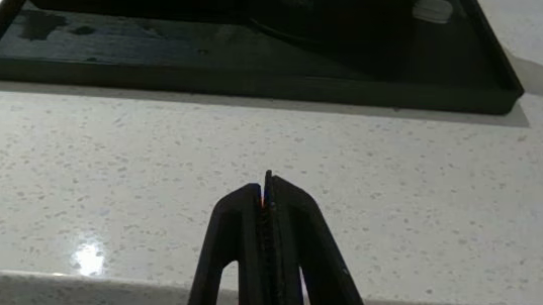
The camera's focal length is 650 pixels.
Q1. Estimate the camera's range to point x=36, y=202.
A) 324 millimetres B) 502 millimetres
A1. A

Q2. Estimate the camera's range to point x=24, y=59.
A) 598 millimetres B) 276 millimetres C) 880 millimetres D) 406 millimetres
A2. D

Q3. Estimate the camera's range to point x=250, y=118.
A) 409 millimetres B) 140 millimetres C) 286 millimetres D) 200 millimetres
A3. A

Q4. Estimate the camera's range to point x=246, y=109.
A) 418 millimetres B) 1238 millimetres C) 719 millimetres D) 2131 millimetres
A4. A

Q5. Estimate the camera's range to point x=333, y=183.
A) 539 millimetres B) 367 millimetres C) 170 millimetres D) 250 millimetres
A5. B

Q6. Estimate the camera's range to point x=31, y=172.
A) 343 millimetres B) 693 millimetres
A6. A

